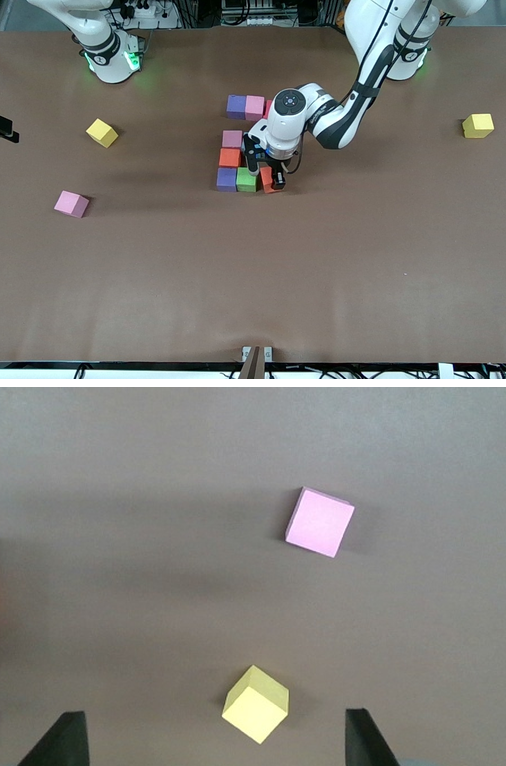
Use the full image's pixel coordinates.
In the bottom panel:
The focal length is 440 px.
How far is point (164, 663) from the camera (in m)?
0.618
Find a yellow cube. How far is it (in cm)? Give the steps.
Pixel: (258, 704)
Edge pixels: (231, 686), (282, 722)
Size in the image = sqrt((282 - 231)**2 + (722 - 686)**2) = 62 px
Physical size ~ 8.1 cm
Distance from the camera = focal length * physical size / size in the image = 440 * 8.1 / 62 = 57.5 cm
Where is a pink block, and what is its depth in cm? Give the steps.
Pixel: (320, 521)
Edge pixels: (309, 549), (329, 495)
Size in the image = sqrt((329 - 309)**2 + (549 - 495)**2) = 58 px
Physical size ~ 6.4 cm
Distance from the camera = focal length * physical size / size in the image = 440 * 6.4 / 58 = 48.6 cm
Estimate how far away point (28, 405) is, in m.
0.553
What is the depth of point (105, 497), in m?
0.571
